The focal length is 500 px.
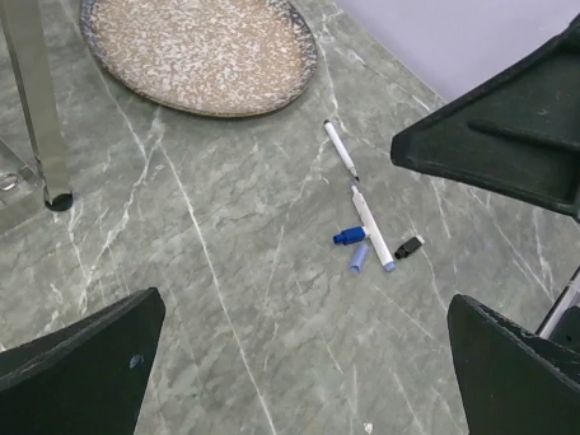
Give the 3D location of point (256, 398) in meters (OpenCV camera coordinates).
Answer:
(-0.027, 0.149, 0.404)

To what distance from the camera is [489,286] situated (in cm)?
53.6

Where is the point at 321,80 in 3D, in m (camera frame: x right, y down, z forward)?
(0.041, -0.174, 0.646)

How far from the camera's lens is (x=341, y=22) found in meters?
0.730

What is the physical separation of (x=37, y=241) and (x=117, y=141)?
12.9cm

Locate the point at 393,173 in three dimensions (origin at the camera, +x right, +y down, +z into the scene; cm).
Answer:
(12.4, -5.2, 59.1)

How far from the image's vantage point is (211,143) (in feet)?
1.769

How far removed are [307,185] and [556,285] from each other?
32.0 centimetres

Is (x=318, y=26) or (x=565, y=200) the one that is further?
(x=318, y=26)

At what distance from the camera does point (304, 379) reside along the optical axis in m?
0.423

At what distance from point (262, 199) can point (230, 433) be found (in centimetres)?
23.0

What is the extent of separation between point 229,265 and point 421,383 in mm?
210

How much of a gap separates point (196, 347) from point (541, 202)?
1.024 ft

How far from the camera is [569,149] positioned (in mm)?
177

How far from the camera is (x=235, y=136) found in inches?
21.79

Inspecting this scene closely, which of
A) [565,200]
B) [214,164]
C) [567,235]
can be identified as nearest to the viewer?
[565,200]

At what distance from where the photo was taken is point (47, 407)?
0.295 ft

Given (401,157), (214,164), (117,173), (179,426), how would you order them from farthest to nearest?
(214,164)
(117,173)
(179,426)
(401,157)

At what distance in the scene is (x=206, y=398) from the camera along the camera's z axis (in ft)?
1.291

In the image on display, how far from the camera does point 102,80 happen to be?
545mm

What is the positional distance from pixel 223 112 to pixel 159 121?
66 millimetres

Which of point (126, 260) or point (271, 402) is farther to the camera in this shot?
point (126, 260)

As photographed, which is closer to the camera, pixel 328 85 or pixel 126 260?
pixel 126 260
